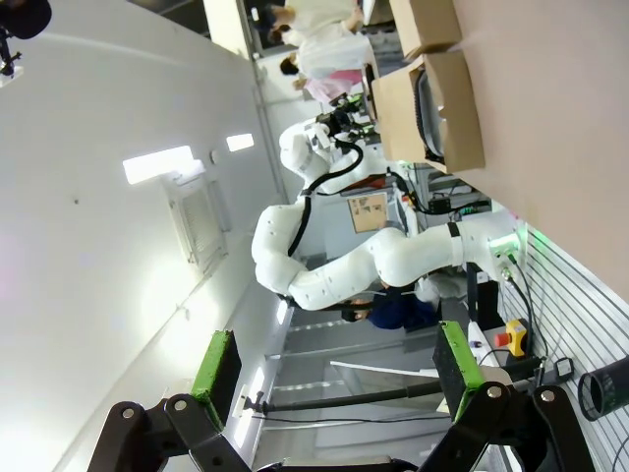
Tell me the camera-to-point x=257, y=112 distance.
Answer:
around 5.64 meters
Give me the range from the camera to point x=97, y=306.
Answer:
around 1.72 meters
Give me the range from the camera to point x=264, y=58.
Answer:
around 5.88 meters
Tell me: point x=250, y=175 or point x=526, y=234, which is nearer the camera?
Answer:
point x=526, y=234
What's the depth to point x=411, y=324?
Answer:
around 3.09 meters
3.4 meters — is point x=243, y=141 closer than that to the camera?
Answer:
no
